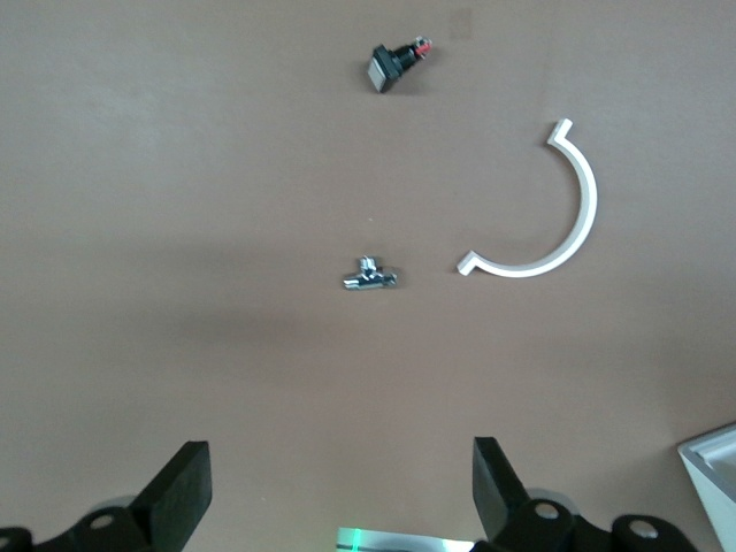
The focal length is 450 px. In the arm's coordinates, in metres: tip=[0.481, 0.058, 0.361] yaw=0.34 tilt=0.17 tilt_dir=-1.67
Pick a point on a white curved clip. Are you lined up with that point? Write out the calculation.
White curved clip: at (558, 140)
Spot straight below the gripper: (386, 257)
Gap right in the image ~ 0.182 m
Gap up in the image ~ 0.127 m
Image right, in the arm's axes = (cos(yaw), sin(yaw)) = (cos(0.34), sin(0.34)) = (0.943, 0.333)
Image up, in the arm's axes = (-sin(yaw), cos(yaw)) = (-0.333, 0.943)
Move = gap right * image right + gap up * image up = 0.182 * (0.943, 0.333) + 0.127 * (-0.333, 0.943) = (0.129, 0.180) m
Goal = tip + move = (0.481, 0.058) + (0.129, 0.180) = (0.610, 0.238) m
Distance to move = sqrt(0.129**2 + 0.180**2) = 0.221 m
Lined up (within 0.02 m)? 0.221 >= 0.02, so no
